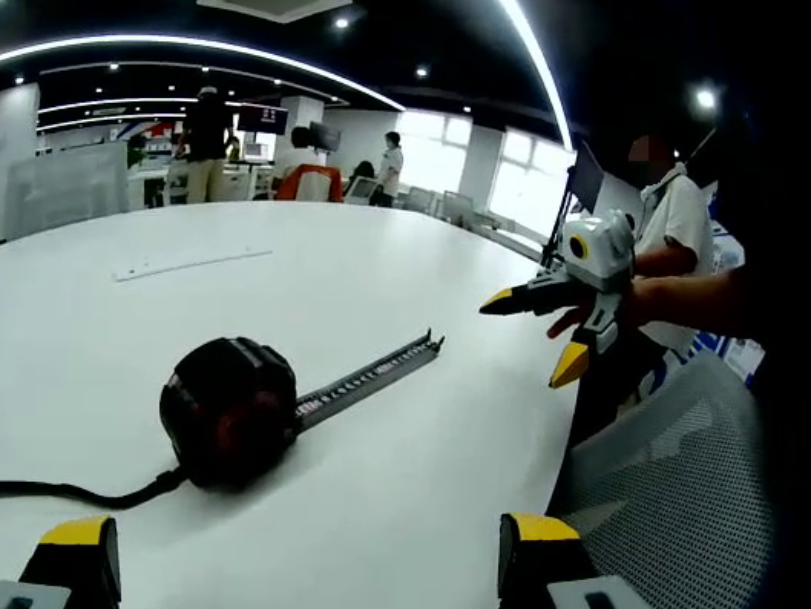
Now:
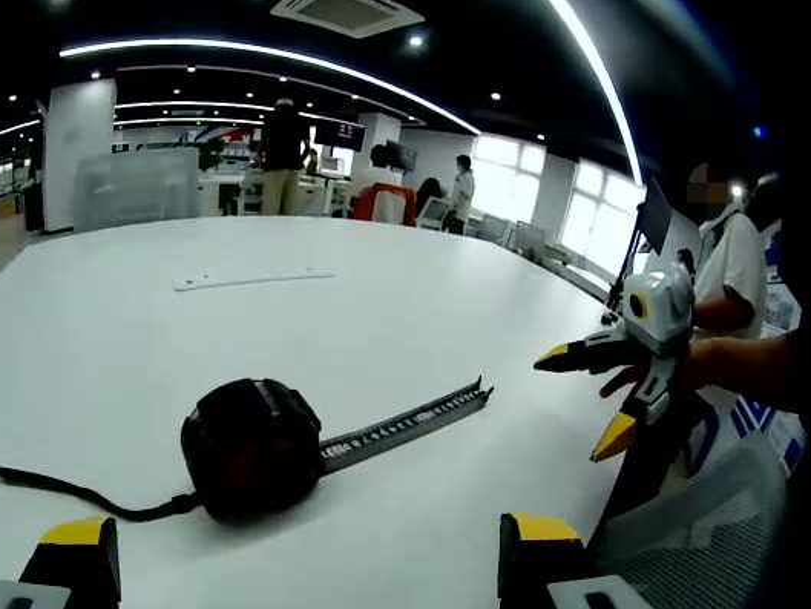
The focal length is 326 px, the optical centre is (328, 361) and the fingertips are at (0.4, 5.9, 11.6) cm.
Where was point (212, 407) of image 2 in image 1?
[192, 368]
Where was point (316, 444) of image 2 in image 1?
[294, 396]
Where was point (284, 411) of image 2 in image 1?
[264, 362]
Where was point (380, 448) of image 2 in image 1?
[348, 402]
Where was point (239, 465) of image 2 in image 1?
[226, 423]
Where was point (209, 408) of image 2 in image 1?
[188, 371]
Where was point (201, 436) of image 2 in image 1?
[184, 401]
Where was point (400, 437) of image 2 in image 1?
[364, 390]
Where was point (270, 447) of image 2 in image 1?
[253, 402]
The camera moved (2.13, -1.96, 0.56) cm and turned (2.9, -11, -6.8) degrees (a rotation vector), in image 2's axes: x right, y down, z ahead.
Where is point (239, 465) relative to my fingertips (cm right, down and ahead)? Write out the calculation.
In image 1: (226, 423)
Lens distortion: small
Corrected for the turn = (226, 423) rotated by (-2.9, 11, 6.8) degrees = (284, 429)
Shift in x = 284 - 239 = 45 px
Pixels from centre = 284 - 328 = -44 px
Depth = (focal length · move right - pixels from centre · move ahead) / shift = (326 · 2.13 - (-44) · 0.56) / 45 = (694.38 - (-24.64)) / 45 = 719.02 / 45 = 16.0 cm
Right of the camera ≈ -4.6 cm
Down from the camera ≈ 5.4 cm
From the fingertips = (right, down, depth) - fingertips = (-4.6, 5.4, 16.0) - (0.4, 5.9, 11.6) = (-5.0, -0.5, 4.4) cm
Between the fingers? no
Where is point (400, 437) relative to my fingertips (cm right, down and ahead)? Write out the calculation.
In image 1: (364, 390)
Lens distortion: too large to triangulate
Depth by eye ≈ 27.5 cm
Right of the camera ≈ 6.4 cm
Down from the camera ≈ 6.7 cm
From the fingertips = (right, down, depth) - fingertips = (6.4, 6.7, 27.5) - (0.4, 5.9, 11.6) = (6.0, 0.8, 15.9) cm
Between the fingers? no
